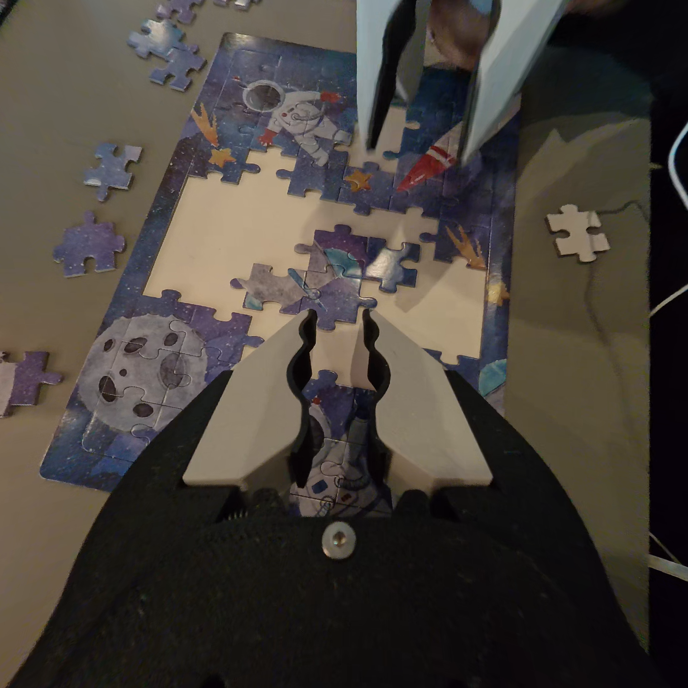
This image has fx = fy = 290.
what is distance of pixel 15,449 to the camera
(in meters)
0.139 metres

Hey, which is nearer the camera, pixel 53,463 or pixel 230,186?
pixel 53,463

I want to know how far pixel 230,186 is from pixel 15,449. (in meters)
0.176 metres

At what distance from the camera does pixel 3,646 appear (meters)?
0.119 metres

